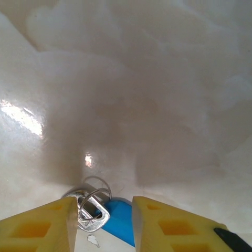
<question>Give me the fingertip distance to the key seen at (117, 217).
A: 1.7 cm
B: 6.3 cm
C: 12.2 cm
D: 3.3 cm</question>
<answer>A</answer>
